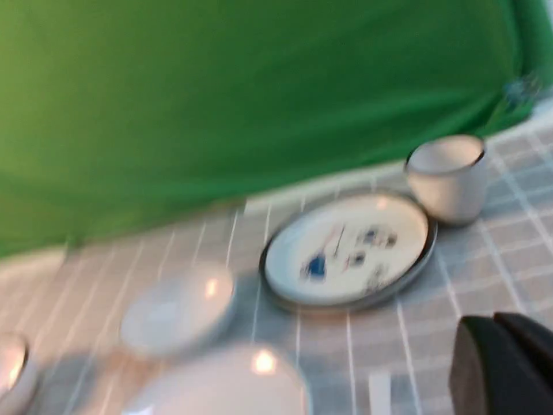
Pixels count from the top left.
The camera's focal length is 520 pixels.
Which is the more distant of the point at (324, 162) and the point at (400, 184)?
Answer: That's the point at (324, 162).
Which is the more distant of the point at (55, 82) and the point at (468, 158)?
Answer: That's the point at (55, 82).
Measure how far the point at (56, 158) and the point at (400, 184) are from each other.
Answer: Looks like 482 millimetres.
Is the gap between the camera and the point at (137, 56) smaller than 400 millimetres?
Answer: no
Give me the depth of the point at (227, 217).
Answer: Somewhere near 659 millimetres.
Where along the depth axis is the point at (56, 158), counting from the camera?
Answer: Roughly 757 millimetres.
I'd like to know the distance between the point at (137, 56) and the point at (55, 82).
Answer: I'd say 118 millimetres.
